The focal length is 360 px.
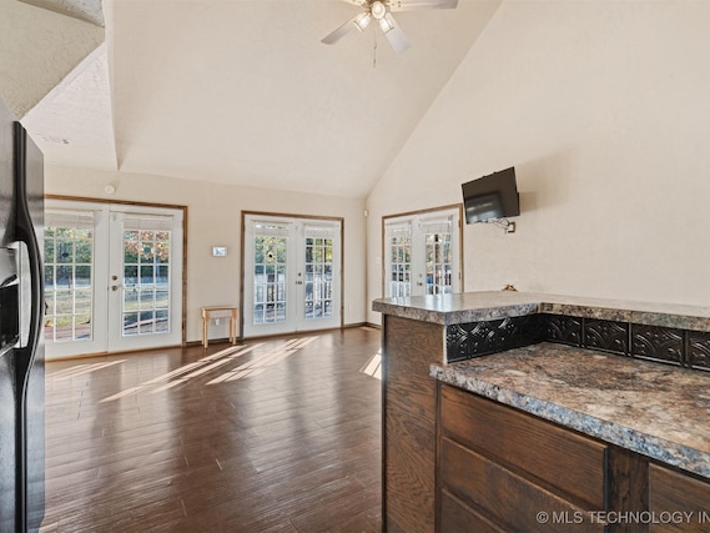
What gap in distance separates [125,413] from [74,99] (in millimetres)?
2672

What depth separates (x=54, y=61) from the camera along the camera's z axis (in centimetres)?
225

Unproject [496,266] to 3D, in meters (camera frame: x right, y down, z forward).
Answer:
(1.80, 0.00, 4.53)

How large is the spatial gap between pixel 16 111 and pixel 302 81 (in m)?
2.89

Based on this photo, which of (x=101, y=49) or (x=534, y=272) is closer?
(x=101, y=49)

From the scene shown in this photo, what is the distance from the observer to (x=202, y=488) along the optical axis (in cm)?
212

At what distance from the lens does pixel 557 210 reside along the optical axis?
384cm

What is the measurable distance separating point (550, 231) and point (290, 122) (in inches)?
141

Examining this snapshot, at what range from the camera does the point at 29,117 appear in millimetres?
3401

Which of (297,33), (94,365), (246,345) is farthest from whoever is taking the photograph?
(246,345)

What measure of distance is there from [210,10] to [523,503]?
14.2 ft

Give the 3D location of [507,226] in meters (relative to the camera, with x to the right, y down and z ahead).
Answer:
(1.87, -0.49, 4.37)

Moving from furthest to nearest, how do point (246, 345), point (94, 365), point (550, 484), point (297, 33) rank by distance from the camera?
1. point (246, 345)
2. point (94, 365)
3. point (297, 33)
4. point (550, 484)

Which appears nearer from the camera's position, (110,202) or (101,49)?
(101,49)

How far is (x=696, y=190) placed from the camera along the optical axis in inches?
112

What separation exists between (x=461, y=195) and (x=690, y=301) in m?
2.78

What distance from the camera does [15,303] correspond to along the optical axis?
1.29 m

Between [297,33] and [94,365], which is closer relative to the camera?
[297,33]

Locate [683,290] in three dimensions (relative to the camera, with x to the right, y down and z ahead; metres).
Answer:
(2.76, 0.20, 2.95)

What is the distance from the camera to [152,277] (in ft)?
17.8

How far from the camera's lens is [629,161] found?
3.24m

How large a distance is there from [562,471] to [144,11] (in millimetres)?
4447

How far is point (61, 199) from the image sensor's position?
16.0ft
